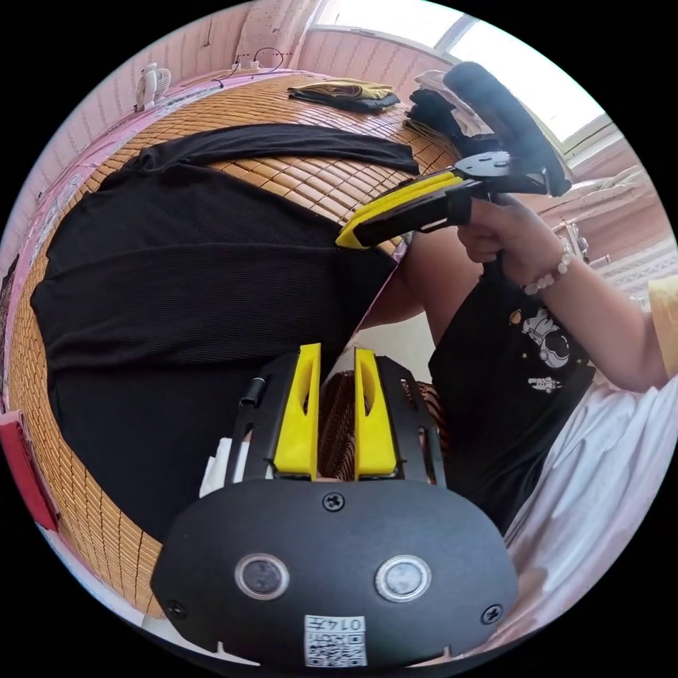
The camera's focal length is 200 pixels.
The z-distance from the camera to pixel 415,510 is 42 millimeters.
The z-distance from the camera to pixel 442,265 is 237 millimeters.
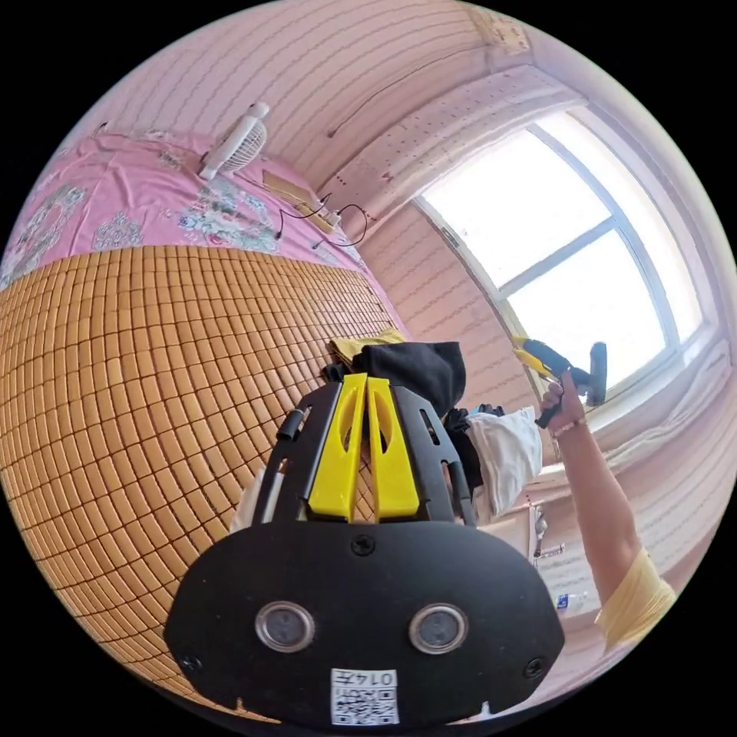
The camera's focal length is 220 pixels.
The z-distance from the camera to pixel 371,340 is 562 millimeters.
The z-distance from the camera to pixel 224,388 is 261 millimeters.
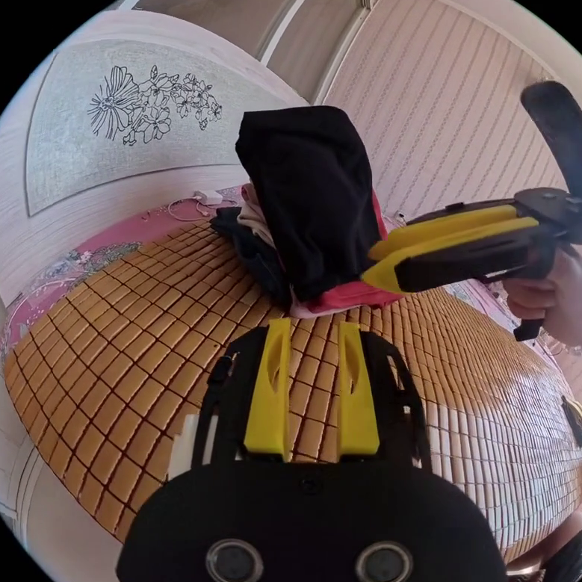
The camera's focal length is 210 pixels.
The z-distance from the camera to pixel 172,275 is 306 millimeters.
The z-distance from the camera to pixel 474,475 is 134 millimeters.
